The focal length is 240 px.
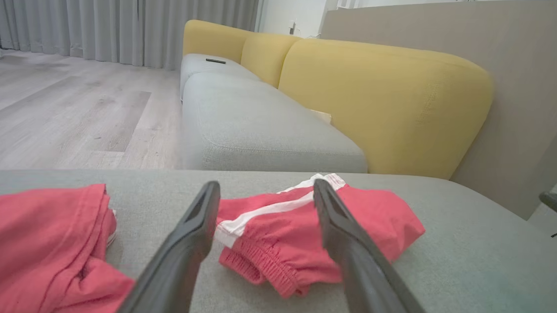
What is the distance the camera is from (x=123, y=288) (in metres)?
0.167

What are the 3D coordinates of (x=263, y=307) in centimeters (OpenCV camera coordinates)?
(-1.3, 13.2, 20.4)

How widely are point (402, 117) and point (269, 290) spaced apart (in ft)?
2.328

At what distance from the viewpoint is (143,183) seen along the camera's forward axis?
1.111 feet

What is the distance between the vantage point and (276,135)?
0.711 metres

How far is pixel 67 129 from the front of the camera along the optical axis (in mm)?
1179

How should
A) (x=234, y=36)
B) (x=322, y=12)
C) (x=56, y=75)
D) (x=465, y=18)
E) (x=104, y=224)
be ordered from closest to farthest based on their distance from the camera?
(x=104, y=224), (x=465, y=18), (x=322, y=12), (x=56, y=75), (x=234, y=36)

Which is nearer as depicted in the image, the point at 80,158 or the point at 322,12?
the point at 80,158

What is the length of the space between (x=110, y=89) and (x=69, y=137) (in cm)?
104.5

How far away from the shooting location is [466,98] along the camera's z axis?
72.5 centimetres

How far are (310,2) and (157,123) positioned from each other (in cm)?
152.8

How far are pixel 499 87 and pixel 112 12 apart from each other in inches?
147.55

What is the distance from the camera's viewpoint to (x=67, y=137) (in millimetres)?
1107

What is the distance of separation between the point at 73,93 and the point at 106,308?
2.145 metres

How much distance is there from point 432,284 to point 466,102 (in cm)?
66.9

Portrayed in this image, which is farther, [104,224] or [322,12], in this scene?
[322,12]

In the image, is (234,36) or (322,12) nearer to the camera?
(322,12)

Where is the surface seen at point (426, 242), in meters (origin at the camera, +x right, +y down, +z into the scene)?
(0.209, 0.121, 0.342)

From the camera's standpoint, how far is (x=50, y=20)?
105.24 inches

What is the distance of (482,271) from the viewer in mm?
315

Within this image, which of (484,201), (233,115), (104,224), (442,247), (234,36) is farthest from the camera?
(234,36)

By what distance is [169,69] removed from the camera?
3.338m

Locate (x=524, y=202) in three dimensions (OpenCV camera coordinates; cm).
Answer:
(79.3, 14.9, 77.8)
